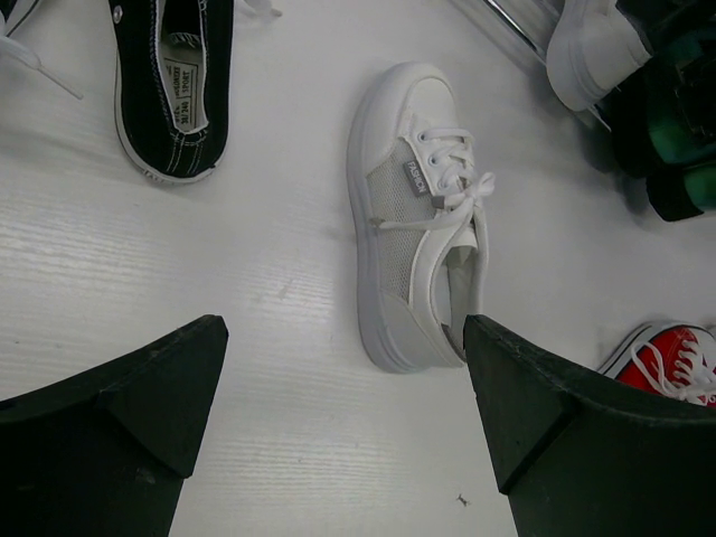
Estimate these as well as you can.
If the arm picks up the black sneaker at [144, 118] and sets it down on the white sneaker at [395, 263], is its sideways motion in the image leftward?
=> no
Would sliding the white sneaker at [395, 263] a little leftward in the image bring it nearer to the black sneaker at [144, 118]?
=> yes
